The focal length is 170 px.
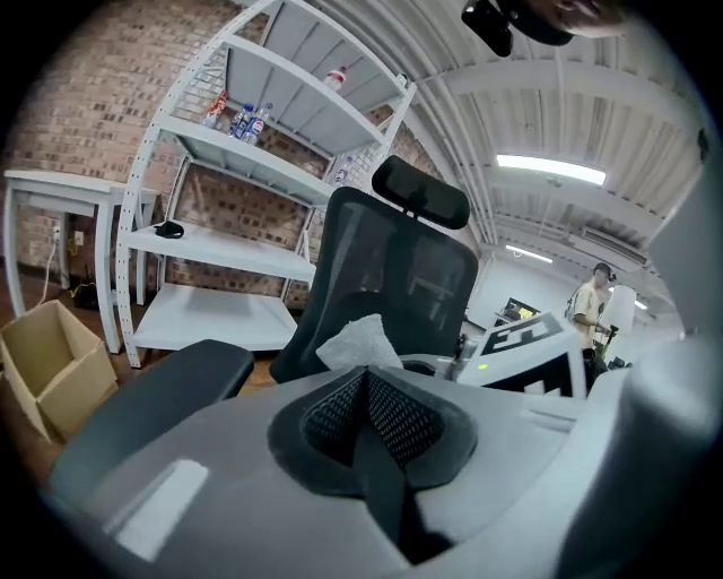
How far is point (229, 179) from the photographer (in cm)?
84.7

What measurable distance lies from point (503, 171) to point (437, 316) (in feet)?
10.076

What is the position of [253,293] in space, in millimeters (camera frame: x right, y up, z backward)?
(-881, -68, -1251)

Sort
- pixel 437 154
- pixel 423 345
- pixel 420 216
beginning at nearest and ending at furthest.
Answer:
pixel 423 345
pixel 420 216
pixel 437 154

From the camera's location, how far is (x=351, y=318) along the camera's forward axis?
0.390 metres

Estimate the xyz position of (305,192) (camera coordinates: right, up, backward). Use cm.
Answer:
(-32.3, 52.7, -88.0)

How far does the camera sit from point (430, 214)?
0.547m

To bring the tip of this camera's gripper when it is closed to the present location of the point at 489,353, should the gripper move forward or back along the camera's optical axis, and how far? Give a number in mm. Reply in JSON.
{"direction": "back", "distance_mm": 27}

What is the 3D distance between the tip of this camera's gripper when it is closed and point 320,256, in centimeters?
32.5

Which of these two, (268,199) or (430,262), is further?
(268,199)

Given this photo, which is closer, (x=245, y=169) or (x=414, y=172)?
(x=414, y=172)

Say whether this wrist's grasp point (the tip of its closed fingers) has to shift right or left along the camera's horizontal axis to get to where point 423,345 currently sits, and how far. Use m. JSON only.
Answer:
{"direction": "right", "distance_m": 0.155}

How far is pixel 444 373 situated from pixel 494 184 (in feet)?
10.804

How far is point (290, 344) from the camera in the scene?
340mm

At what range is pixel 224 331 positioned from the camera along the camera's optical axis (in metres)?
0.732

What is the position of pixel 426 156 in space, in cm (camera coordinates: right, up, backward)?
(82.8, 165.9, -182.3)

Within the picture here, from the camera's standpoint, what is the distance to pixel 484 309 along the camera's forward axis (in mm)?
4202

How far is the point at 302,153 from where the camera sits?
3.445ft

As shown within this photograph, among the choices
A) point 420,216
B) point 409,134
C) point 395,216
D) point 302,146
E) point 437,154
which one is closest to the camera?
point 395,216

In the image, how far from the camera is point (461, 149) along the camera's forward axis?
1641 mm

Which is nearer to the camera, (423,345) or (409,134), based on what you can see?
(423,345)

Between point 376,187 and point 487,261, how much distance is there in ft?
17.232

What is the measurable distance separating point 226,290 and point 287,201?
816 millimetres

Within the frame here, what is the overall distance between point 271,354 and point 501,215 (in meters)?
4.626

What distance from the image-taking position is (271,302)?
4.145 feet

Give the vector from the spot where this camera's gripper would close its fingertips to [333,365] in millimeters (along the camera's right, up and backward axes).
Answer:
(-39, -36, -67)

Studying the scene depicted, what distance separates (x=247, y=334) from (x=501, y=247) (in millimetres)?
5592
